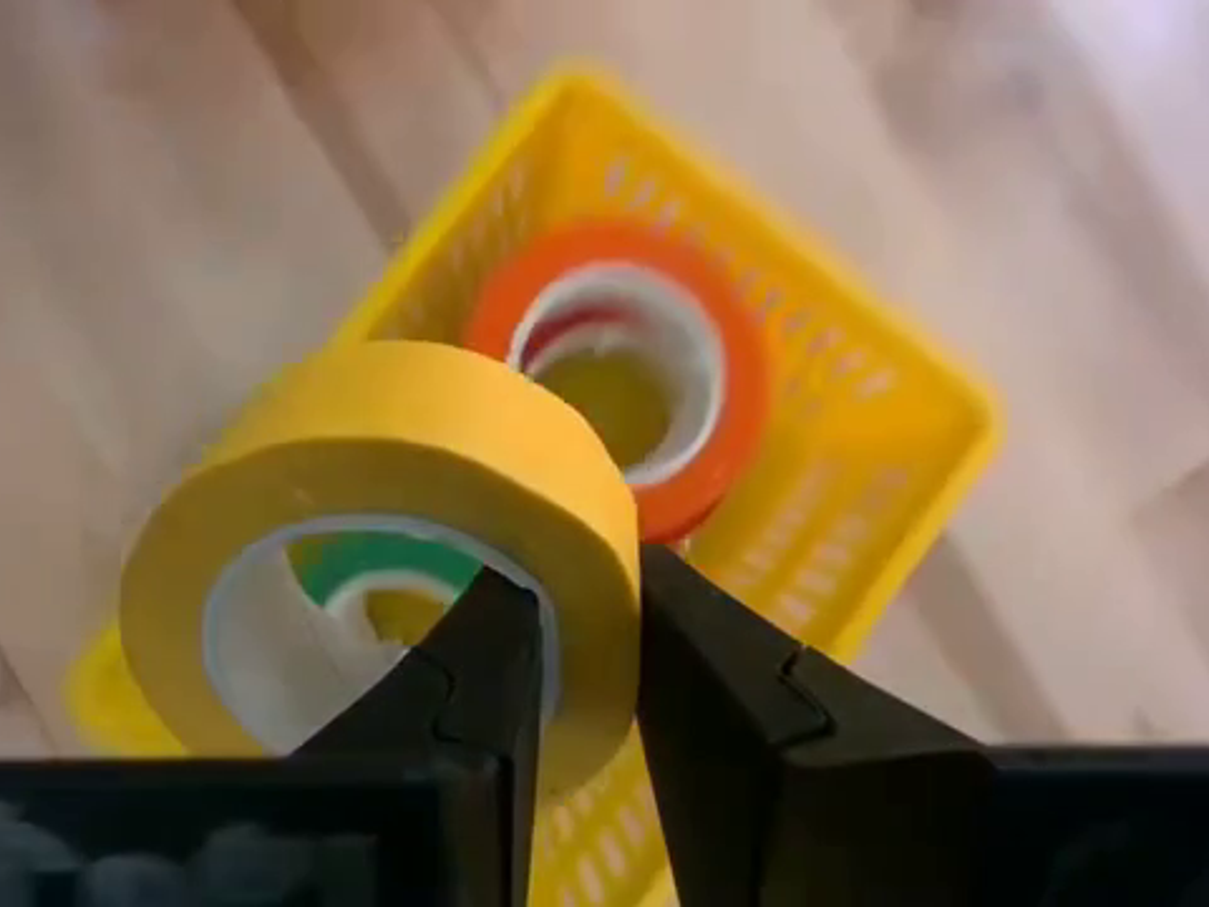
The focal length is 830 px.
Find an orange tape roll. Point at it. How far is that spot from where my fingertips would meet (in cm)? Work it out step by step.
Where the fingertips would meet: at (600, 589), depth ≈ 10.9 cm
Orange tape roll: at (610, 293), depth ≈ 16.3 cm
Forward = object depth - fingertip depth = 16.3 - 10.9 = 5.4 cm
Right of the fingertips ≈ 0.7 cm
Down from the fingertips ≈ -4.9 cm
Straight-line distance = √(forward² + right² + down²) = √(5.4² + 0.7² + (-4.9)²) = 7.3 cm
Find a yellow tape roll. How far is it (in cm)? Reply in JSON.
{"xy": [399, 437], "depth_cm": 8.4}
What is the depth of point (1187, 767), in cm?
3.6
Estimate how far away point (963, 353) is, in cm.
21.8
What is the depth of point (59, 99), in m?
0.205
